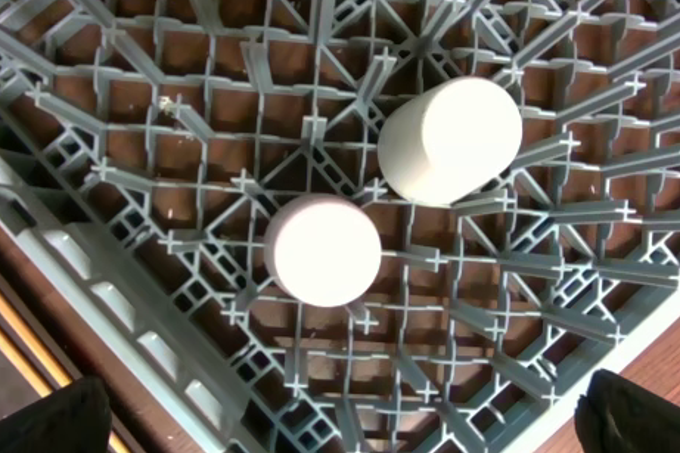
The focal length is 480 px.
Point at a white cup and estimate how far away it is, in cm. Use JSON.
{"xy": [450, 135], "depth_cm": 25.8}
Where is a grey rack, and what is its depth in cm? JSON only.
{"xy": [598, 257], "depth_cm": 35.9}
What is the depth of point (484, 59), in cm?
34.5
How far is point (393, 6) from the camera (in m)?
0.35
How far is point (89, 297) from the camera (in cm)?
25.4
